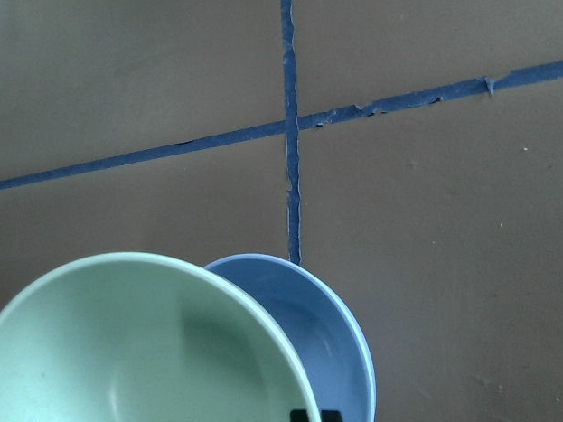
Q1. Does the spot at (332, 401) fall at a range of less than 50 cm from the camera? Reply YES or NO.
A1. YES

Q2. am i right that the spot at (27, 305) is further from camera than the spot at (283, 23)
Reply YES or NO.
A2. NO

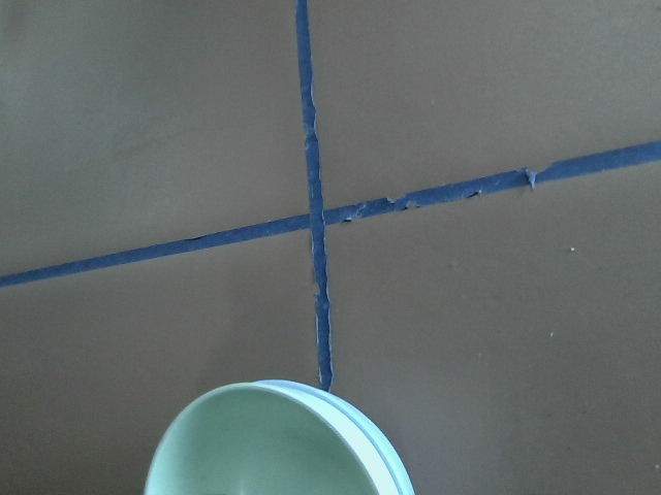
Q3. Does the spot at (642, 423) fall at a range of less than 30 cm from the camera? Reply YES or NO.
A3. YES

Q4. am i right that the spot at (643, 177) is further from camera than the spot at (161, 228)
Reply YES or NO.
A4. NO

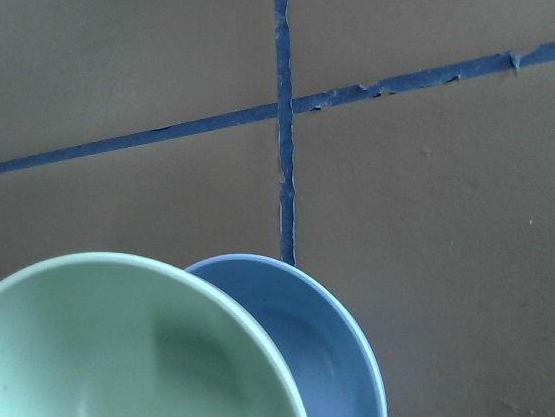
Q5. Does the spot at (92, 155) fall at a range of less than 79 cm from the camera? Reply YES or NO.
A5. YES

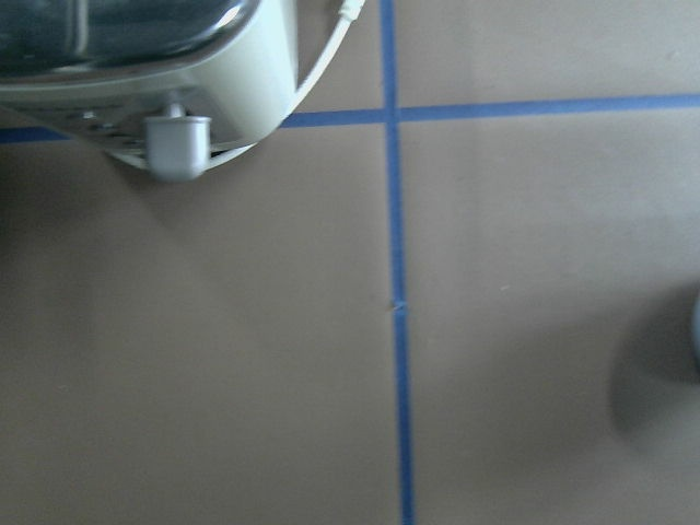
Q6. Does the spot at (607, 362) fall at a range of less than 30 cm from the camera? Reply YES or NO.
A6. NO

